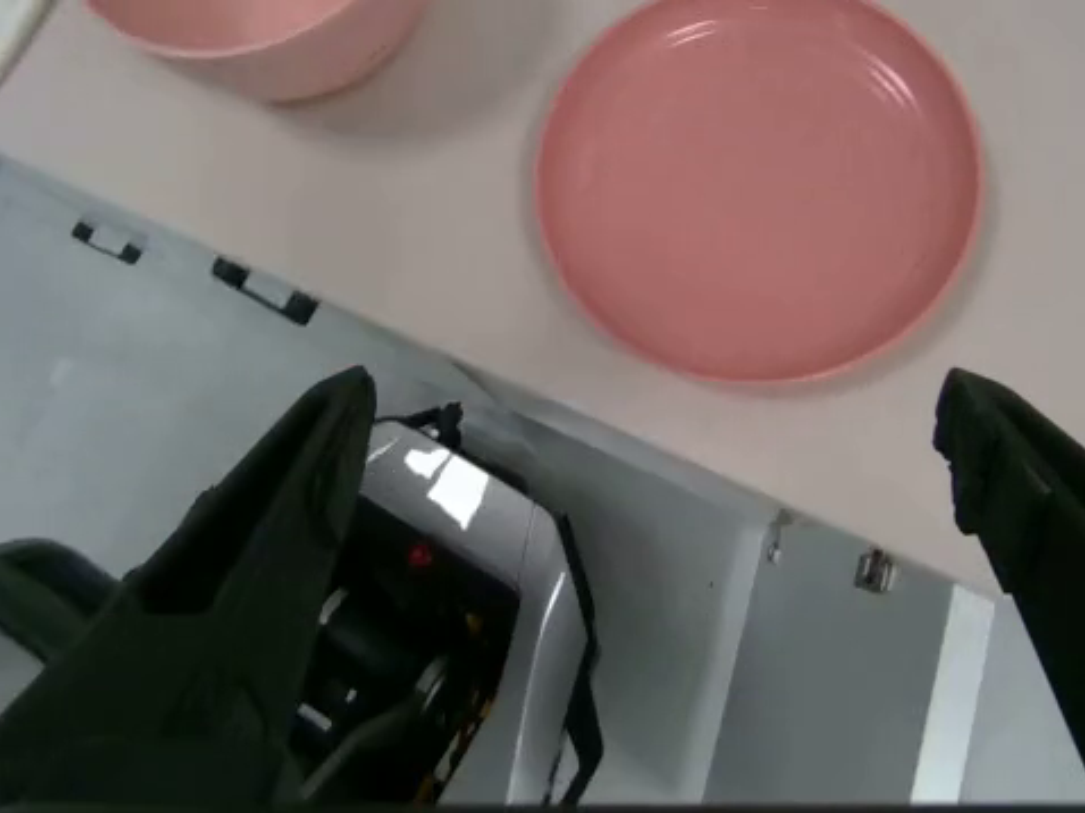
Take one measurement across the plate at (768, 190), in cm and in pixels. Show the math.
Real size ≈ 17.7 cm
Edges: (534, 190), (979, 190)
Apparent size = 979 − 534 = 445 px
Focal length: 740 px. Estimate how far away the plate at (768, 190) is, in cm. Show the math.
Depth = focal length × real size / apparent size = 740 × 17.7 / 445 = 29.4 cm
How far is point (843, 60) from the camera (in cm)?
31.0
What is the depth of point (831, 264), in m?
0.295
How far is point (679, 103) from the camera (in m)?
0.313
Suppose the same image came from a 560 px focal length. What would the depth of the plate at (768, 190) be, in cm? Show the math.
Depth = focal length × real size / apparent size = 560 × 17.7 / 445 = 22.3 cm
